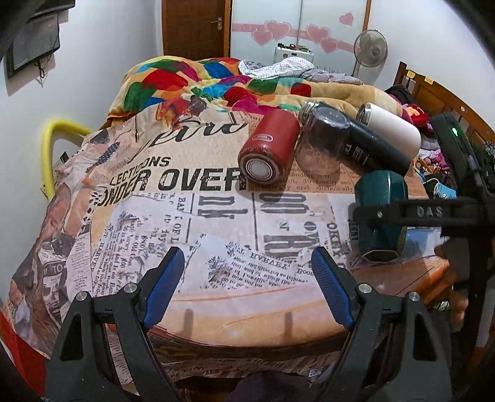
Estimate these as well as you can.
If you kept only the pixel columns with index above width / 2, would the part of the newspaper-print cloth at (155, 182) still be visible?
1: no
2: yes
1
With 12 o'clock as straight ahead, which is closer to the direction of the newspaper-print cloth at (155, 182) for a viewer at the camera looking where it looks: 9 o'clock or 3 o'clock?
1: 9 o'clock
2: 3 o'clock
1
